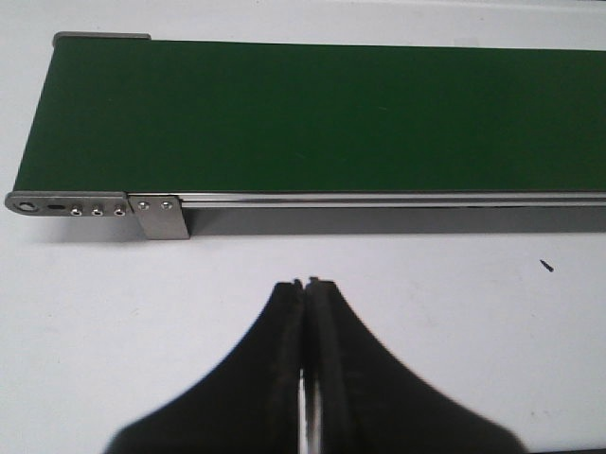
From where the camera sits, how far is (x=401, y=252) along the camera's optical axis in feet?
1.286

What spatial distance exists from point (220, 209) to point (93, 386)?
161 millimetres

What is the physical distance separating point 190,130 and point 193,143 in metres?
0.013

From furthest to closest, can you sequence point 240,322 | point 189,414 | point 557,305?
1. point 557,305
2. point 240,322
3. point 189,414

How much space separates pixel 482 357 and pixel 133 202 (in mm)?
281

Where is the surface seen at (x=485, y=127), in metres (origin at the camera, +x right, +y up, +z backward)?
(0.147, 0.064, -0.379)

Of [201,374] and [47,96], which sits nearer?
[201,374]

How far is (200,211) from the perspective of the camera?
1.298 ft

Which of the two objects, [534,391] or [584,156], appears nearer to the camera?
[534,391]

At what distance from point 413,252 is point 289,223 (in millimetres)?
108

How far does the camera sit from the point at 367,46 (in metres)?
0.411

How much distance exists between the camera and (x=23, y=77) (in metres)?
0.451

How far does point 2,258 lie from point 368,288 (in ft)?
0.942

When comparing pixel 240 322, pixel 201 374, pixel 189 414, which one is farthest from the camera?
pixel 240 322

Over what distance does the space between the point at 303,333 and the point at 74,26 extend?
0.501m

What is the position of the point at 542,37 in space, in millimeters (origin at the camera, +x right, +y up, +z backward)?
(272, 193, -534)

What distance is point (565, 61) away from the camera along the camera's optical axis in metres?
0.424

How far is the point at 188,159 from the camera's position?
34.1 centimetres

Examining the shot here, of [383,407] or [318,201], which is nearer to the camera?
[383,407]

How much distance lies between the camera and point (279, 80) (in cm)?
38.5

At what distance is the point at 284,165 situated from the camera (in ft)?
1.133

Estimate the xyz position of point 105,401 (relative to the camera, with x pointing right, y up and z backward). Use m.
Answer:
(-0.135, -0.133, -0.319)

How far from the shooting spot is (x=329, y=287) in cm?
11.4
